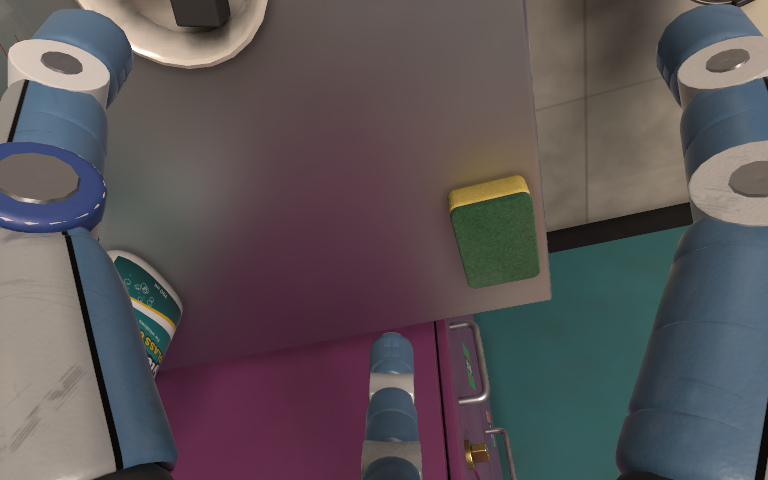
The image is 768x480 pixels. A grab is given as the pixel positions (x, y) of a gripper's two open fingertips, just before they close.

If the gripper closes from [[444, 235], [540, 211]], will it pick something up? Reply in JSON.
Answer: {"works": true}

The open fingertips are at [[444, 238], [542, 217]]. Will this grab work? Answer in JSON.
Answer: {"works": true}

